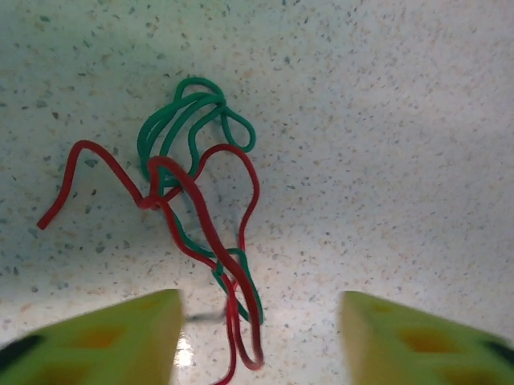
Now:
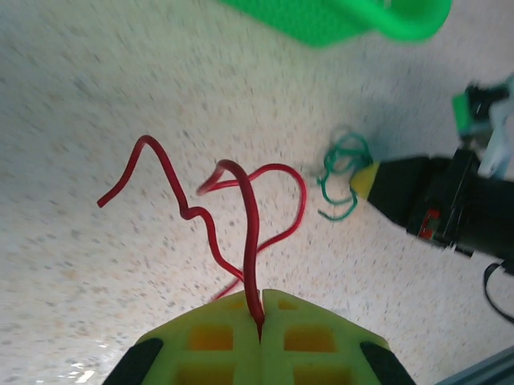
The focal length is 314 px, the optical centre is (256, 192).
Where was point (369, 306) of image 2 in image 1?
out of view
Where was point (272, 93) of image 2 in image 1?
out of view
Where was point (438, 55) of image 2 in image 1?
out of view
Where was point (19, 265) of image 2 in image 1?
out of view
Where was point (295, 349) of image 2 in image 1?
on the gripper
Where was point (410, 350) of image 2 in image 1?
out of view
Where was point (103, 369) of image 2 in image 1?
out of view
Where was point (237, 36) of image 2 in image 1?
out of view
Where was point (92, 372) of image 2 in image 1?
out of view
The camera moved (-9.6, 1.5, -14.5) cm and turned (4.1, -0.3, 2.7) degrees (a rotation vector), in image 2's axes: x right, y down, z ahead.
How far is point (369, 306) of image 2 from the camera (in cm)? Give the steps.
Same point in image 1: out of view, so can't triangulate
Depth: about 30.2 cm
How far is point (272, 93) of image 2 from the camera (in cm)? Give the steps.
Same point in image 1: out of view, so can't triangulate
Depth: about 26.4 cm
